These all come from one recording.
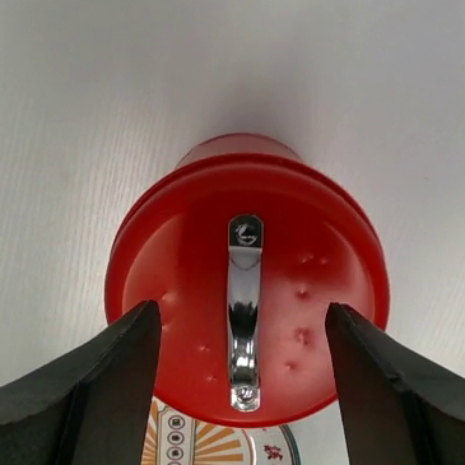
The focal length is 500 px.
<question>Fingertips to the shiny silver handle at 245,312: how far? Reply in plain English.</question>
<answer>0.021 m, roughly.</answer>
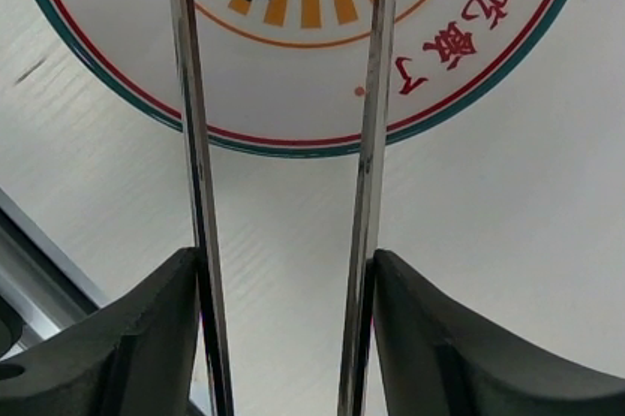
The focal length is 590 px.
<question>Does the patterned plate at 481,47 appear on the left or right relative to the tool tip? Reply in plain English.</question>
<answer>Right, that's it.</answer>
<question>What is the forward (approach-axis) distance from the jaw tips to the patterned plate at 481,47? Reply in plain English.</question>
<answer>About 0.089 m.</answer>
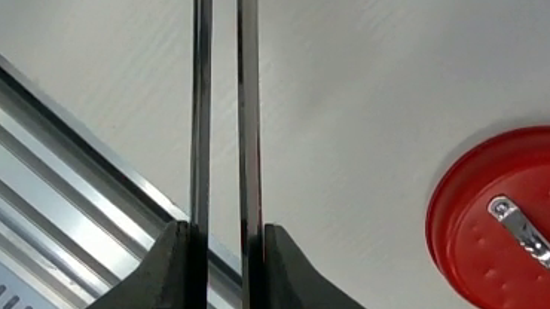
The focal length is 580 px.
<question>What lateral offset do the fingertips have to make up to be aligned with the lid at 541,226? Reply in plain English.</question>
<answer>I'd say 0.156 m right.</answer>
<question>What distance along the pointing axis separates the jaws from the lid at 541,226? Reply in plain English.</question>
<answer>About 0.078 m, forward only.</answer>
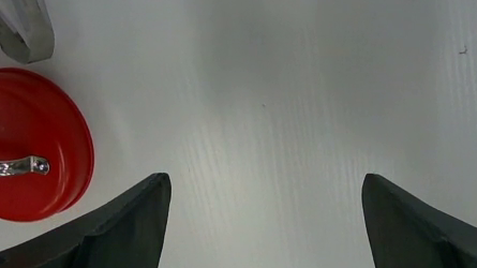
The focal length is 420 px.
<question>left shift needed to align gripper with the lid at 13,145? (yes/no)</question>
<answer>yes</answer>
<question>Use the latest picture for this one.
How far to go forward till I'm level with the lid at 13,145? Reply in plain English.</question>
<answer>Estimated 0.084 m.</answer>
